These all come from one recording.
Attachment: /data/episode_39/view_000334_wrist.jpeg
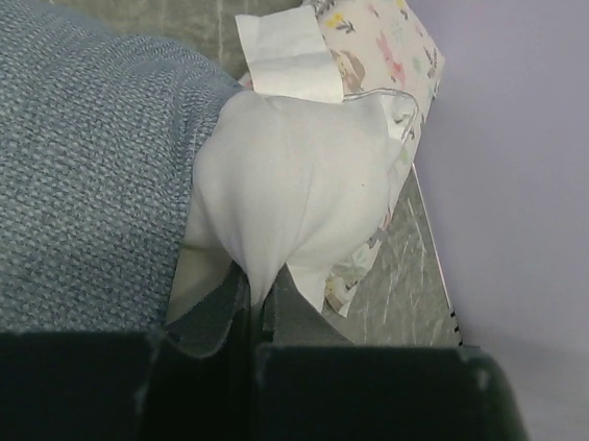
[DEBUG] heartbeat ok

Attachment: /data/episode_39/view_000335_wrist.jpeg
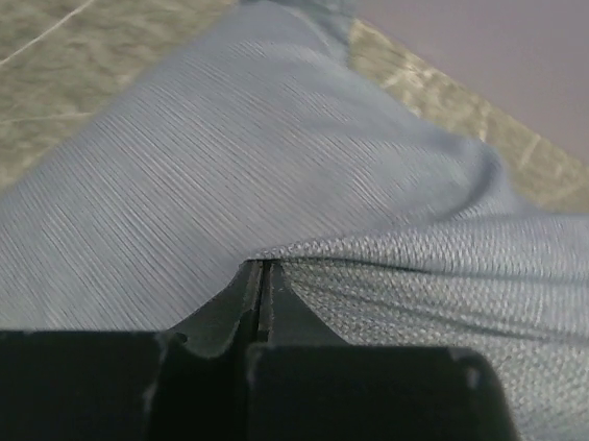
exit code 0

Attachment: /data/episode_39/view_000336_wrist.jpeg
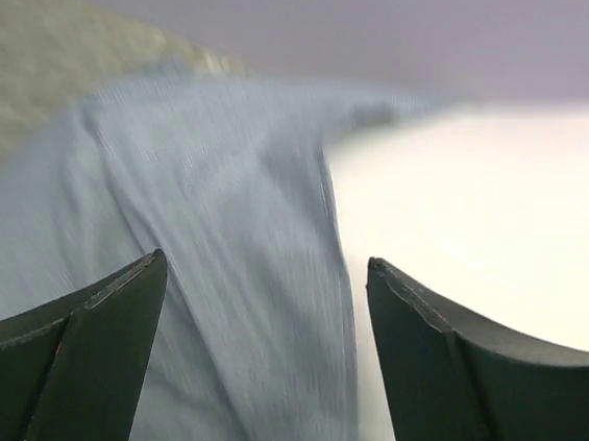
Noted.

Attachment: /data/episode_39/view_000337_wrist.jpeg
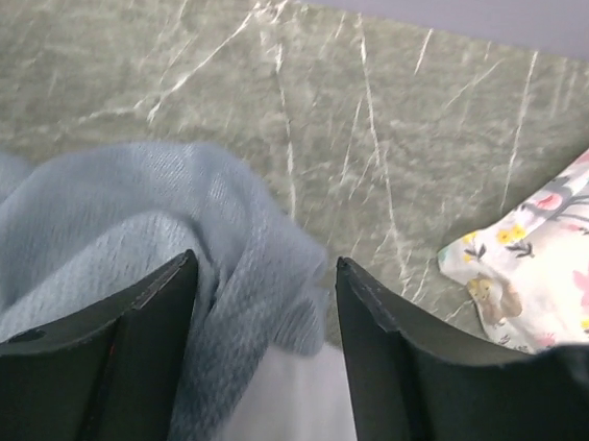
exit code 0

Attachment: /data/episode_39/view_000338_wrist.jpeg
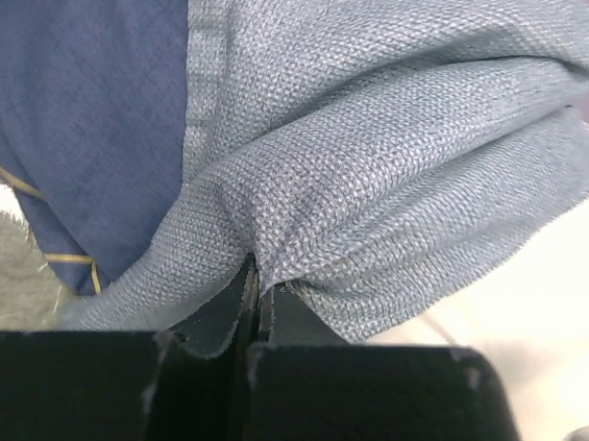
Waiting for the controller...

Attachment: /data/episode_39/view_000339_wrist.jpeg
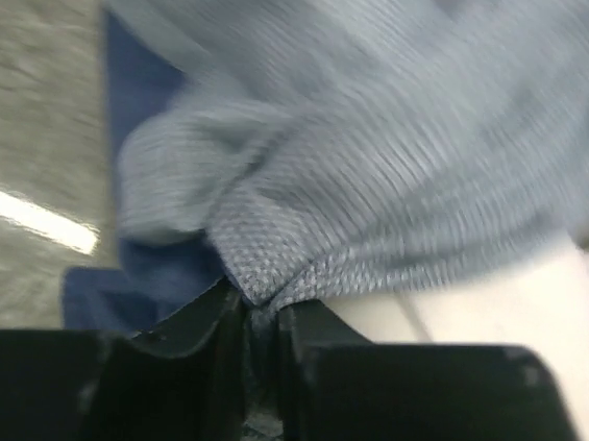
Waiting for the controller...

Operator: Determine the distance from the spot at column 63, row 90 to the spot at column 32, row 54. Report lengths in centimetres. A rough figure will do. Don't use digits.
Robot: four centimetres
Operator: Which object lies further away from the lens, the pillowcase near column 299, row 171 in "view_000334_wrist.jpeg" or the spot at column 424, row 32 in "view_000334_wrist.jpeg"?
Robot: the spot at column 424, row 32 in "view_000334_wrist.jpeg"
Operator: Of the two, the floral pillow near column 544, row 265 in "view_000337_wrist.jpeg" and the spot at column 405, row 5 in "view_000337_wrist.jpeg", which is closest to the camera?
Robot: the floral pillow near column 544, row 265 in "view_000337_wrist.jpeg"
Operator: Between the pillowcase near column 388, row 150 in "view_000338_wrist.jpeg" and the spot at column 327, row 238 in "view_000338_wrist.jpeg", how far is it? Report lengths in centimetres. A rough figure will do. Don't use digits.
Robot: three centimetres
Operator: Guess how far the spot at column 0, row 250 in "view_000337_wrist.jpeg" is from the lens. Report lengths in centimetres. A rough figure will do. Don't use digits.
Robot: nineteen centimetres
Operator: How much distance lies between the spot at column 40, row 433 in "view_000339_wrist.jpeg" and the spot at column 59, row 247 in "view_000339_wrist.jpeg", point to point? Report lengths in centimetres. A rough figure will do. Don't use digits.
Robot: thirty-three centimetres
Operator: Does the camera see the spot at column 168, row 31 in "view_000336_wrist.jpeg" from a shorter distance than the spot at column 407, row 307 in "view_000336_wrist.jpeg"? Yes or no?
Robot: no
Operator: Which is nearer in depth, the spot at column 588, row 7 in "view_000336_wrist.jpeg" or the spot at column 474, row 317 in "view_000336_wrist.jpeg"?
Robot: the spot at column 474, row 317 in "view_000336_wrist.jpeg"
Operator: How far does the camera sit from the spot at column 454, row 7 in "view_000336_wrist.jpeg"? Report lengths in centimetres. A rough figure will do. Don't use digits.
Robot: fifty-six centimetres
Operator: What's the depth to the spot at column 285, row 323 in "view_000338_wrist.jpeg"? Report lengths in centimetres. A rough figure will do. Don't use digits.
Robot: nine centimetres
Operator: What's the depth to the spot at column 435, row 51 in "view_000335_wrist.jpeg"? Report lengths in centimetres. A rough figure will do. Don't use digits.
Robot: forty-six centimetres
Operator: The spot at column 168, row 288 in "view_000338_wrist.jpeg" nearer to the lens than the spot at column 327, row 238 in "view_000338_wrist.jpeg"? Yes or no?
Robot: no
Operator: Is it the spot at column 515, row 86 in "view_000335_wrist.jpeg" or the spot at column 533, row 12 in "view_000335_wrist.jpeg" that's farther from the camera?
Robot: the spot at column 515, row 86 in "view_000335_wrist.jpeg"
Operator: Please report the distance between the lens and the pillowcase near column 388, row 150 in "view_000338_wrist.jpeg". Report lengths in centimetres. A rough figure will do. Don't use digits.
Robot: thirteen centimetres
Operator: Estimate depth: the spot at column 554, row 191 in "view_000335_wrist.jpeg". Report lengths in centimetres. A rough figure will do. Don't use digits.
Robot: fifty-four centimetres
